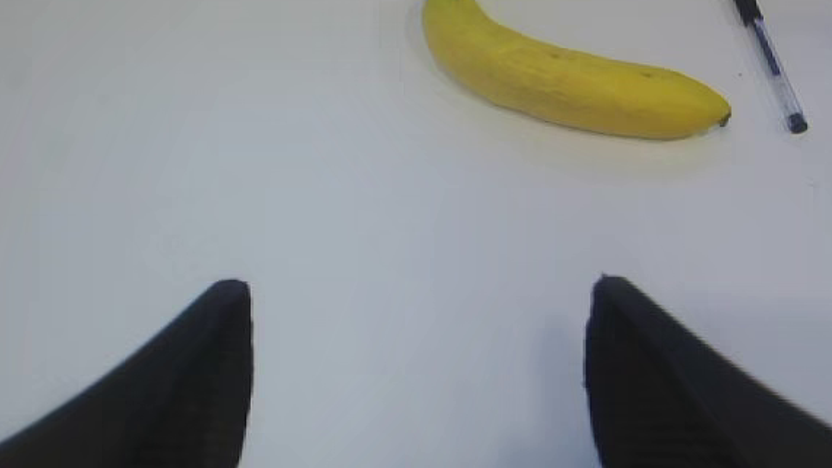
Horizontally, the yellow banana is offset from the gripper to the right.
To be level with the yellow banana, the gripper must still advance 28 centimetres.
